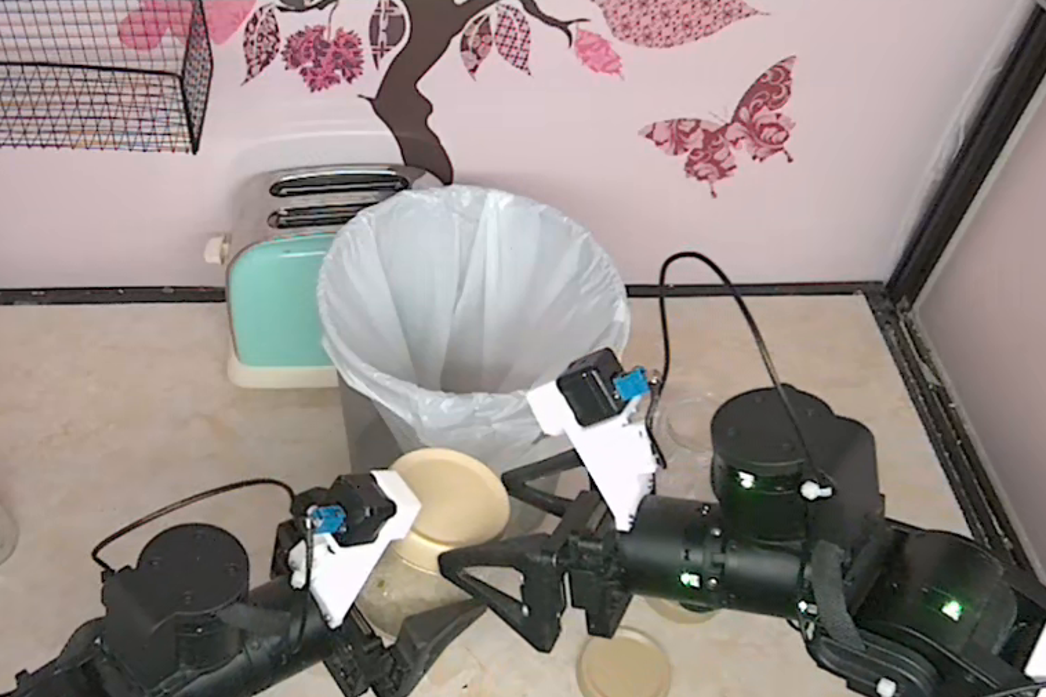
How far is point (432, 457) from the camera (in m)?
0.63
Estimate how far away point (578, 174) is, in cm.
117.7
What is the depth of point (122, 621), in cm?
49.3
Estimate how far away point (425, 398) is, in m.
0.78
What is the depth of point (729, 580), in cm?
52.1
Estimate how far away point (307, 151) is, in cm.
112.5
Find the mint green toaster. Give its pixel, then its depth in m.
(275, 268), 1.025 m
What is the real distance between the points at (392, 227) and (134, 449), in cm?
39.0
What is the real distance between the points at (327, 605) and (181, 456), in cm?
54.1
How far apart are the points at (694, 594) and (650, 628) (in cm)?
44.1
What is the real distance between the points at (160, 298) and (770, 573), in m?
0.91
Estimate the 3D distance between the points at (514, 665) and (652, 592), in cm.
41.0
